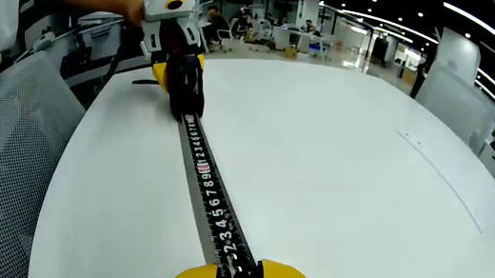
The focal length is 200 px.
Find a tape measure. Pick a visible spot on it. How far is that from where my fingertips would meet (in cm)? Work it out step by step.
Where the fingertips would meet: pixel (246, 252), depth ≈ 12.5 cm
Tape measure: pixel (226, 248), depth ≈ 12.3 cm
Forward = object depth - fingertip depth = 12.3 - 12.5 = -0.2 cm
Right of the fingertips ≈ -1.4 cm
Down from the fingertips ≈ -0.4 cm
Distance = √(forward² + right² + down²) = √((-0.2)² + (-1.4)² + (-0.4)²) = 1.5 cm
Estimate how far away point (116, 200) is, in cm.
15.9
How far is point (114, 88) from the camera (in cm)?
39.8
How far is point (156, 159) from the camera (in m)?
0.21
